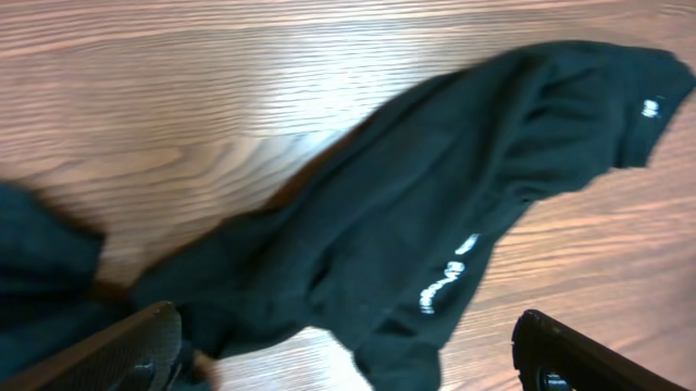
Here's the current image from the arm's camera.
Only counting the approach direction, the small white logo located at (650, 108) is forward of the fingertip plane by 302mm.
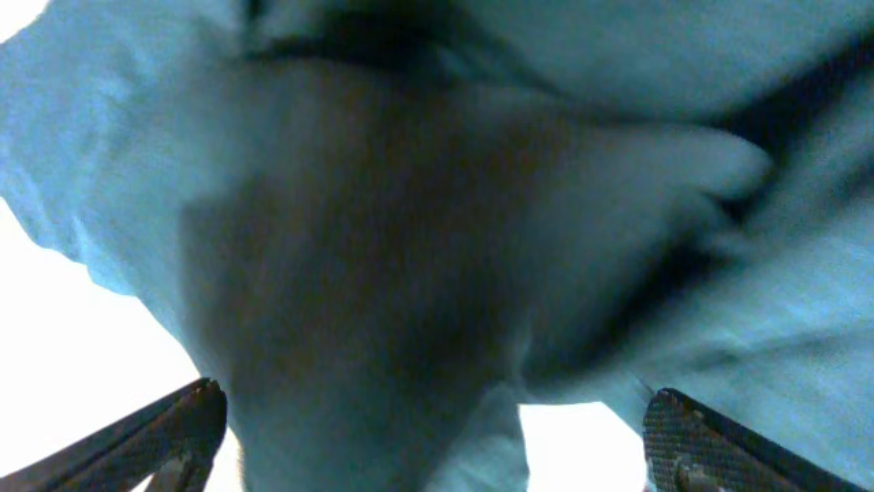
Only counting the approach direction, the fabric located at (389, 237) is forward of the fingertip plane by 105mm.
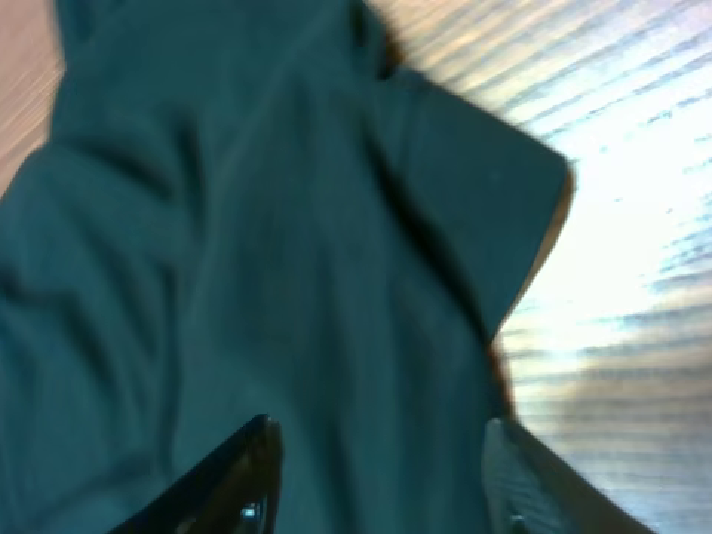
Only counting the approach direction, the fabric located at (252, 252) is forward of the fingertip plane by 133mm.
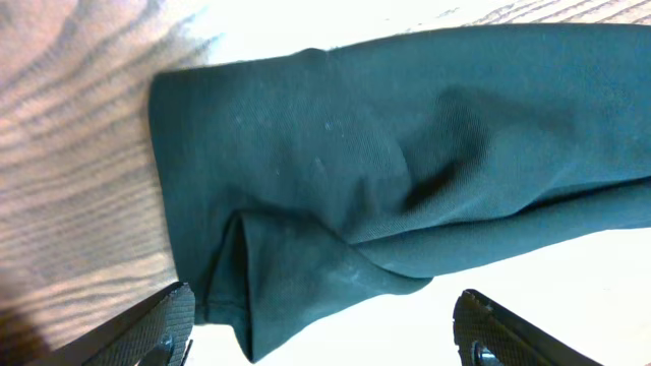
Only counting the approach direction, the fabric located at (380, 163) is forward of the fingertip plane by 104mm.
